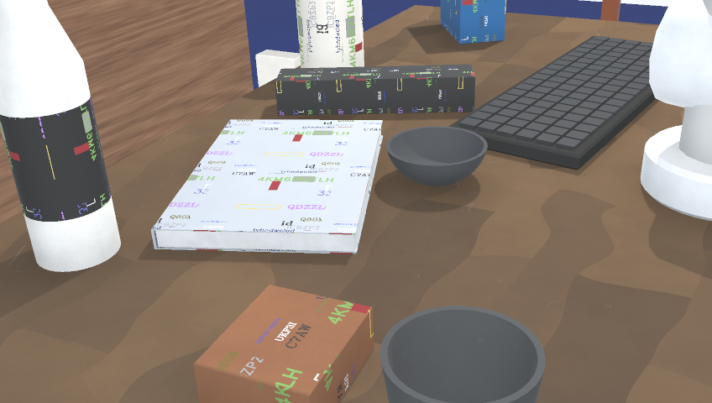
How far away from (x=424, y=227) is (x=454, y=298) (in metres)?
0.096

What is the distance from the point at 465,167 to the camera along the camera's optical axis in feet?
2.012

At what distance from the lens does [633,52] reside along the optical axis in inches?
35.00

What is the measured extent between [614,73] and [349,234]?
0.430 m

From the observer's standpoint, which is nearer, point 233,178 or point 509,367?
point 509,367

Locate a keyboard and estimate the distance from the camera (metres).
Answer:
[568,104], 0.749 metres

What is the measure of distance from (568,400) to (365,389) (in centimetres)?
10.7

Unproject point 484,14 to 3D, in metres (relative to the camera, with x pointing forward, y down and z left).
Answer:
(0.996, -0.240, -0.165)

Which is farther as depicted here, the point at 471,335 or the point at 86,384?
the point at 86,384

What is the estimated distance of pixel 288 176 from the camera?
2.062 ft

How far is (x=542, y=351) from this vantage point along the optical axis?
31.6cm

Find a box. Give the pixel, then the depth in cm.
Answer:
(375, 90), 78.3 cm

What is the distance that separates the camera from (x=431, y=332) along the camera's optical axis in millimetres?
347

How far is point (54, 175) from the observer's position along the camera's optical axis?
20.12 inches

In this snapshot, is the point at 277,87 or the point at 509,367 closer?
the point at 509,367

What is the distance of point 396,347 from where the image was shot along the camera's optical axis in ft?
1.096

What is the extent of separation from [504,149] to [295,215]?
0.724ft

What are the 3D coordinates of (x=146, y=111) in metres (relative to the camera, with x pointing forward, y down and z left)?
(1.220, -0.142, 0.329)

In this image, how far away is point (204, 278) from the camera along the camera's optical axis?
528mm
